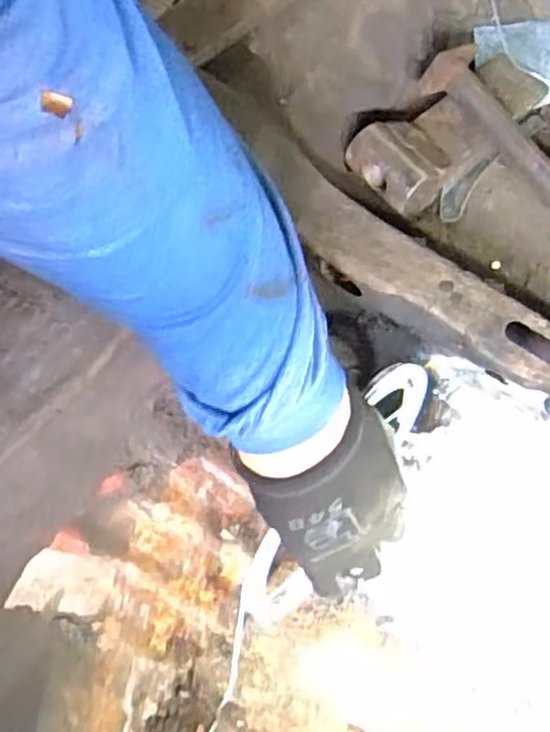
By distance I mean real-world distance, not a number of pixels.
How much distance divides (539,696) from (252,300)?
0.363 metres

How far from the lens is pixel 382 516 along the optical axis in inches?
18.21

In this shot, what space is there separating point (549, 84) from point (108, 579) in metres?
0.476

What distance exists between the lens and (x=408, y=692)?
1.710ft

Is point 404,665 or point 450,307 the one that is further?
point 404,665

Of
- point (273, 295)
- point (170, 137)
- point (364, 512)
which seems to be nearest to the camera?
point (170, 137)

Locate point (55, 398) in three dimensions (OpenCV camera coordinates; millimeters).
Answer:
(-128, 18, 456)

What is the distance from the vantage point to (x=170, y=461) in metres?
0.549

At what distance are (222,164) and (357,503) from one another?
0.787ft

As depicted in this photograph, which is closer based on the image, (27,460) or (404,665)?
(27,460)

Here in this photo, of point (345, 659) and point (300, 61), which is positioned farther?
point (345, 659)

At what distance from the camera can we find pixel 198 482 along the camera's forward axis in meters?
0.563

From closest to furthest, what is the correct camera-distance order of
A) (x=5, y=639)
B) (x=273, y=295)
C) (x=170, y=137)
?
1. (x=170, y=137)
2. (x=273, y=295)
3. (x=5, y=639)

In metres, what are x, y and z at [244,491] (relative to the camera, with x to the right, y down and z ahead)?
(-0.021, 0.091, 0.567)

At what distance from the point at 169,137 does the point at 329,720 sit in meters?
0.425

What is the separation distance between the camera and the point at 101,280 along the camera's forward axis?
0.292 metres

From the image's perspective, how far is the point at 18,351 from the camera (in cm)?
44.4

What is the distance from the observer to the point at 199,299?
1.006 ft

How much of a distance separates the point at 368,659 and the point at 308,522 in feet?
0.489

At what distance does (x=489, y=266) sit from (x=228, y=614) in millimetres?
313

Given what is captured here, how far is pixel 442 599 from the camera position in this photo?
1.750ft

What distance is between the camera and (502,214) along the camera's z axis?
523 mm

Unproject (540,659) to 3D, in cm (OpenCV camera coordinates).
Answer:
(18.0, 19.7, 51.0)
